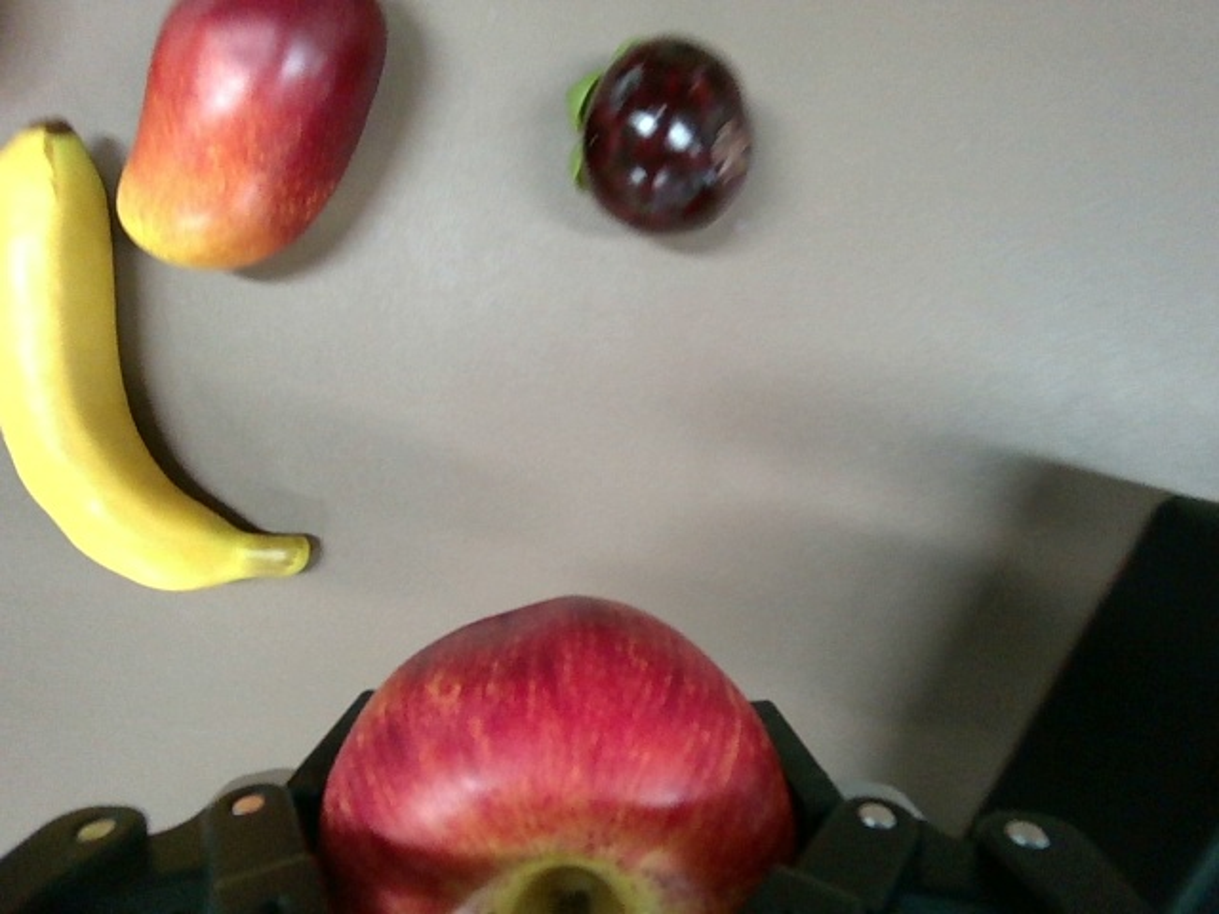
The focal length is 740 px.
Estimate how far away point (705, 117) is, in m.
0.226
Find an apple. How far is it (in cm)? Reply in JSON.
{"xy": [560, 760], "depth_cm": 9.8}
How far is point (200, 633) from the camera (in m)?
0.329
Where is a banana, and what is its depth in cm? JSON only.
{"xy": [79, 452], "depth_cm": 28.2}
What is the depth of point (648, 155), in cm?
23.1
